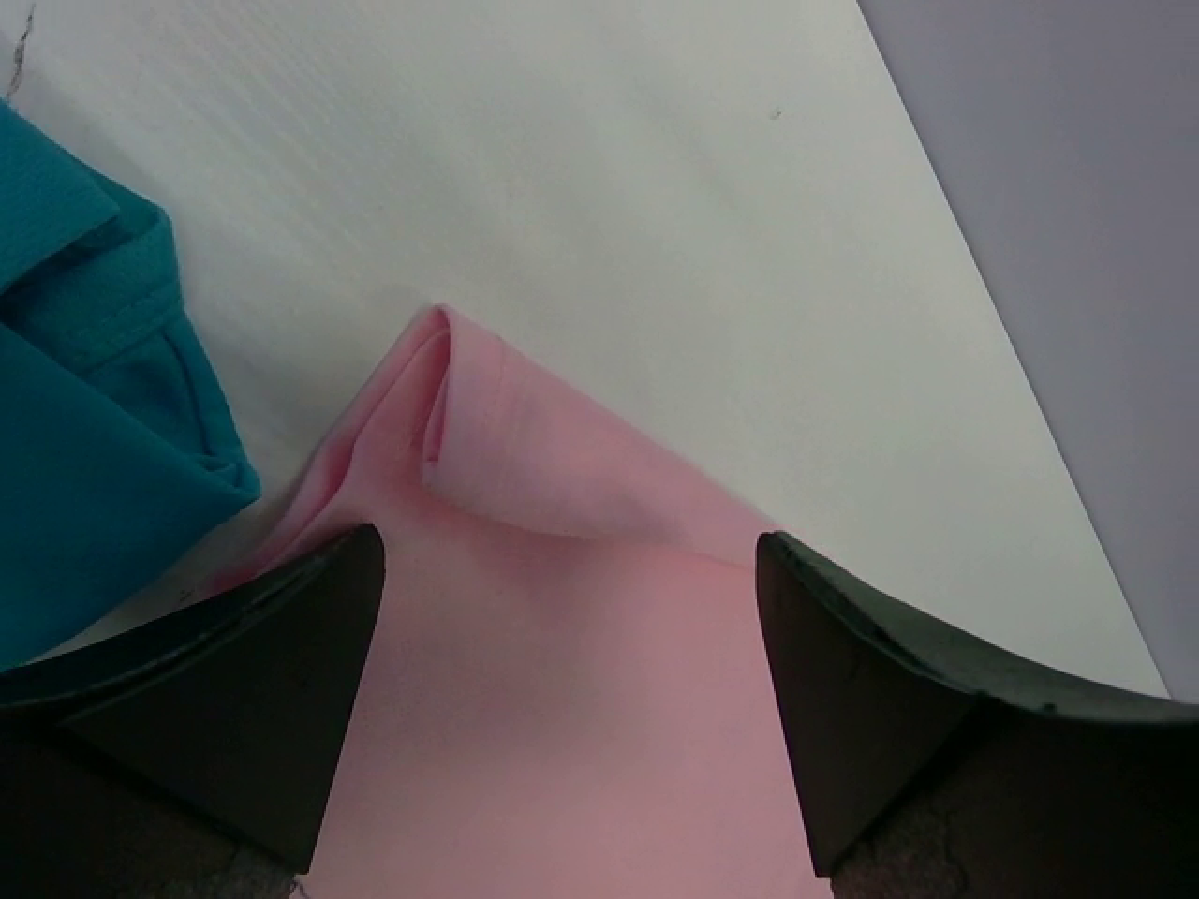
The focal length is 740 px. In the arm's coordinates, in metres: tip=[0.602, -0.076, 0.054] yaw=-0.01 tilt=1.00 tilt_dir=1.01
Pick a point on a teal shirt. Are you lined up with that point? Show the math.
Teal shirt: pixel (122, 459)
Where the gripper would land if it went straight down: (498, 523)
Offset right in the image: about -0.076 m
Offset up in the image: about 0.020 m
Image right, in the arm's axes = (cos(yaw), sin(yaw)) = (cos(-0.01), sin(-0.01)) = (1.000, -0.010)
Image up, in the arm's axes = (-sin(yaw), cos(yaw)) = (0.010, 1.000)
Move = offset right * image right + offset up * image up = -0.076 * (1.000, -0.010) + 0.020 * (0.010, 1.000) = (-0.076, 0.021) m
Goal = tip + move = (0.602, -0.076) + (-0.076, 0.021) = (0.526, -0.055) m
Distance to move = sqrt((-0.076)^2 + 0.021^2) = 0.079 m
Lined up (within 0.02 m)? 0.079 >= 0.02, so no
